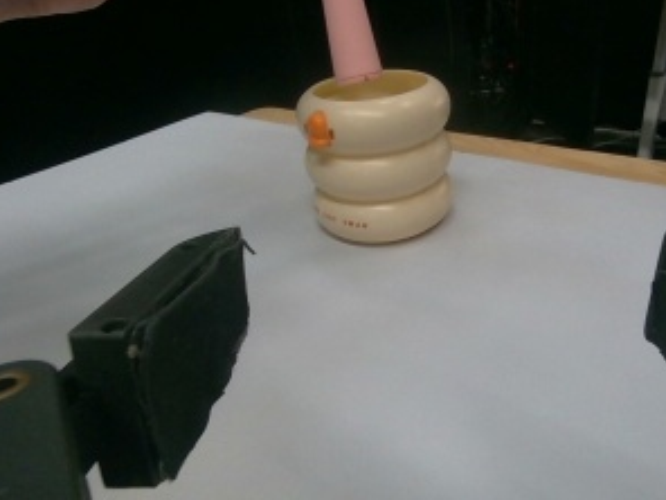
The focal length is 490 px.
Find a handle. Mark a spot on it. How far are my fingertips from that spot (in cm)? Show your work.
Where the fingertips would meet: pixel (435, 257), depth ≈ 11.2 cm
Handle: pixel (345, 21), depth ≈ 30.7 cm
Forward = object depth - fingertip depth = 30.7 - 11.2 = 19.5 cm
Right of the fingertips ≈ -4.1 cm
Down from the fingertips ≈ -13.7 cm
Distance = √(forward² + right² + down²) = √(19.5² + (-4.1)² + (-13.7)²) = 24.2 cm
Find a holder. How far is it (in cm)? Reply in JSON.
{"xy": [376, 163], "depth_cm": 30.4}
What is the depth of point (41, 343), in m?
0.278
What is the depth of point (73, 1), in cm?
23.7
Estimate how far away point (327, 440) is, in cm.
20.7
